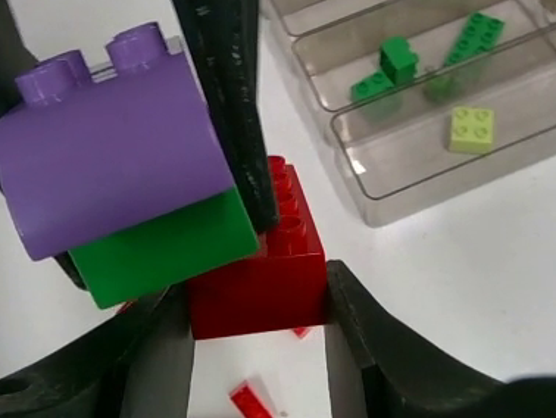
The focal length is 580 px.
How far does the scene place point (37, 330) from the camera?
1.540ft

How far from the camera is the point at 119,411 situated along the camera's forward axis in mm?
77

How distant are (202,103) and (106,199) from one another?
0.066ft

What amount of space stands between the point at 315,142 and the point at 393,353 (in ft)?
1.391

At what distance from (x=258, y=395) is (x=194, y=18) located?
0.368m

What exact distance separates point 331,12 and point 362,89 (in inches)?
4.19

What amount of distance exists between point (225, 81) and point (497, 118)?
428 millimetres

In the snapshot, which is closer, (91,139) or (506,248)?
(91,139)

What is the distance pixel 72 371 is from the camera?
0.082 metres

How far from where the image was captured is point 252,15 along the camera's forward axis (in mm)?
107

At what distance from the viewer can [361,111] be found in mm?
448

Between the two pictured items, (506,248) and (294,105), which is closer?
(506,248)

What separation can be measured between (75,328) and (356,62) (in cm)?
33.2

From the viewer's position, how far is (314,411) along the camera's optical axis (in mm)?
418

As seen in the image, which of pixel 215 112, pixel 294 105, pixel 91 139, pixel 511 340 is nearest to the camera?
pixel 91 139

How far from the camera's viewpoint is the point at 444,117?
1.622 feet

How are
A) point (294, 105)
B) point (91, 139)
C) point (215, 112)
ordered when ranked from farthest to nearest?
point (294, 105) > point (215, 112) > point (91, 139)

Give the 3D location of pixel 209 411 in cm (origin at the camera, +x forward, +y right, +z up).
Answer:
(42.7, -5.0, -14.8)

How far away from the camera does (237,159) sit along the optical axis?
0.373 feet

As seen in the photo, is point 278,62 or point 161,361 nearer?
point 161,361

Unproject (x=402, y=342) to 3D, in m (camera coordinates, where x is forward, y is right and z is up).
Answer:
(0.091, 0.020, -0.021)

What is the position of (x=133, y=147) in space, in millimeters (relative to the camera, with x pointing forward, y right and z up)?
(85, -21, 9)

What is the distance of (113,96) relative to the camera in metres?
0.090
